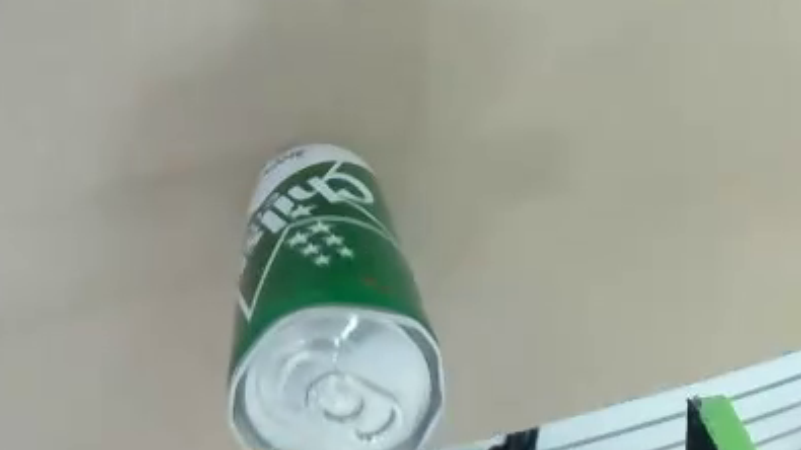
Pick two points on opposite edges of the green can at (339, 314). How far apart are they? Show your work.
Physical size ≈ 4.6 cm
Edges: (238, 314), (424, 314)
Size in pixels = 424 − 238 = 186 px
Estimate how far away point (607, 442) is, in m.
0.519
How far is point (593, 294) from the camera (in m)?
0.325
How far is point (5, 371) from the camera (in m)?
0.260
